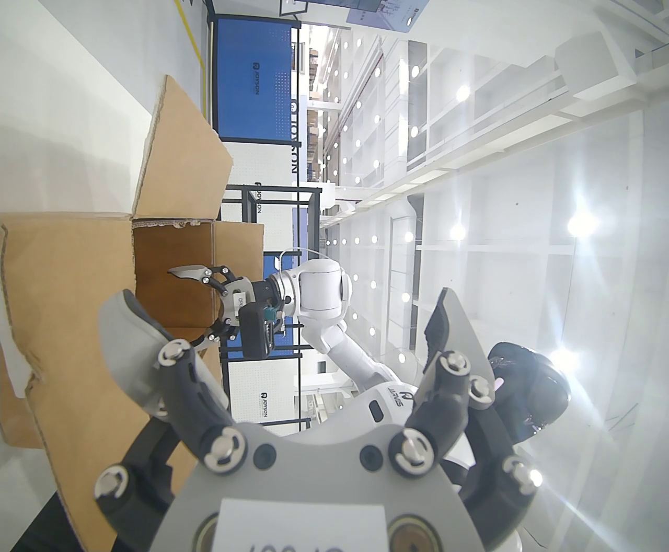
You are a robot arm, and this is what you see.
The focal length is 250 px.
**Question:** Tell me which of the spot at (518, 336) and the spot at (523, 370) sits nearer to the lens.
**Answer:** the spot at (523, 370)

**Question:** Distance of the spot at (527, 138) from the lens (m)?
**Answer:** 3.84 m

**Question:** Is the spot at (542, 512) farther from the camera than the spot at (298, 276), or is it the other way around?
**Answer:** the spot at (542, 512)

